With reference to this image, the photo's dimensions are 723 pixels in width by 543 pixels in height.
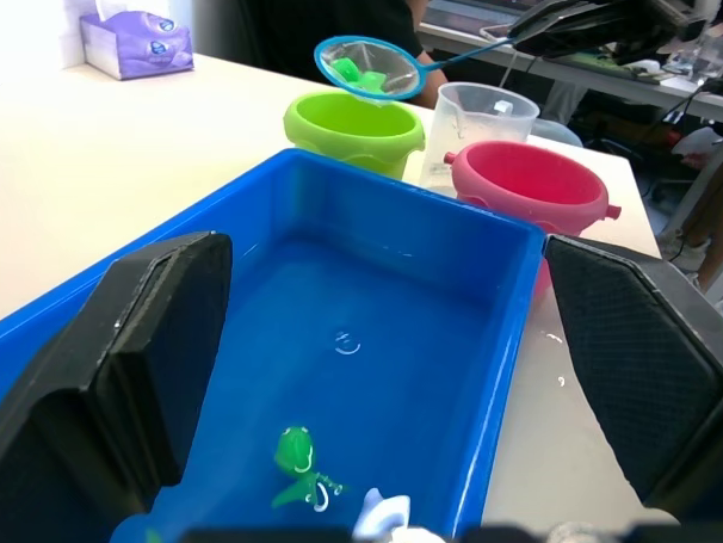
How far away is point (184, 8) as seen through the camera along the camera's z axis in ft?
2.735

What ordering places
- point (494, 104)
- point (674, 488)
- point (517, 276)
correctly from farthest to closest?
point (494, 104)
point (517, 276)
point (674, 488)

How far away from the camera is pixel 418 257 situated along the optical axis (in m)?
0.340

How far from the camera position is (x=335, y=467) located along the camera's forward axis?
0.222 m

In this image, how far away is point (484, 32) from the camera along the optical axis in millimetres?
1199

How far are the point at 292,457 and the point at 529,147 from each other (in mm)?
303

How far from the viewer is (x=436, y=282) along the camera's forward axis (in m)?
0.342

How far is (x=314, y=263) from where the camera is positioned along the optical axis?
0.355 meters

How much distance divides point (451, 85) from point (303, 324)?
0.885 feet

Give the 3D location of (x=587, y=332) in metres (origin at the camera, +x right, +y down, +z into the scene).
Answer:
(0.041, 0.011, 0.084)

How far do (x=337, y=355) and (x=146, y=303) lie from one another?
0.743ft

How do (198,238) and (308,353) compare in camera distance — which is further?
(308,353)

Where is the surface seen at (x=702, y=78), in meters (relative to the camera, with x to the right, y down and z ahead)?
(0.796, -0.451, 1.079)

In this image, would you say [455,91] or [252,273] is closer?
[252,273]

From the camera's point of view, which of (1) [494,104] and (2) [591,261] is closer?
(2) [591,261]

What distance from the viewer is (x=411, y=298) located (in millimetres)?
335

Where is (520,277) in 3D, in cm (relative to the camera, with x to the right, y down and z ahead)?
(8.9, 0.3, 26.2)

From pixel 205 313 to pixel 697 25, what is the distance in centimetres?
34.7

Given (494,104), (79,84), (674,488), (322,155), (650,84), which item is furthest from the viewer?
(650,84)

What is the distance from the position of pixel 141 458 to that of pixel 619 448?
0.073m

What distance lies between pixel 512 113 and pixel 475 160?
0.124 m

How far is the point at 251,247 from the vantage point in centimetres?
33.8

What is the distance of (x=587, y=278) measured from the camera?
0.082m
